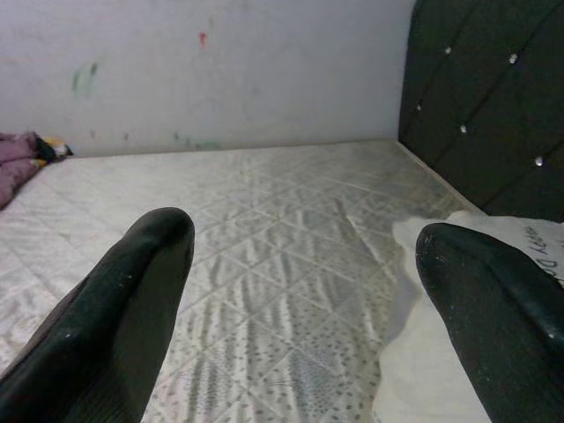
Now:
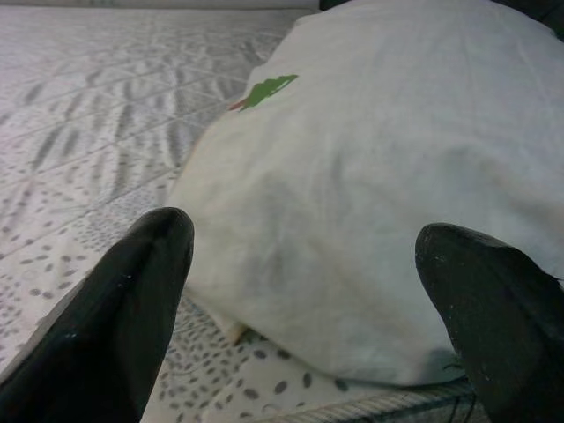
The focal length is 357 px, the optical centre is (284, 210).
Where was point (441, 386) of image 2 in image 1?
out of view
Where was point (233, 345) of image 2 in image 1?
out of view
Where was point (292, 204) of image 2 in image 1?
out of view
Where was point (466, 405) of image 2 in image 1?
out of view
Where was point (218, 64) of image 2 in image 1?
[317, 246]
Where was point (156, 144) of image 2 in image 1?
[284, 391]
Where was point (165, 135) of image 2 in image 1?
[289, 374]
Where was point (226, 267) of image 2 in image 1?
out of view
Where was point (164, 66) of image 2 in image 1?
[270, 250]
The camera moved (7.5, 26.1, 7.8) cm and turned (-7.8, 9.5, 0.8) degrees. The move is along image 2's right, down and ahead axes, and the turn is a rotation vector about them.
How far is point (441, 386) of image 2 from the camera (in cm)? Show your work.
Match in image 1: out of view, so can't triangulate
Depth ≈ 20.3 cm
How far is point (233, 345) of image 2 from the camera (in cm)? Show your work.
Match in image 1: out of view, so can't triangulate
Depth ≈ 22.4 cm
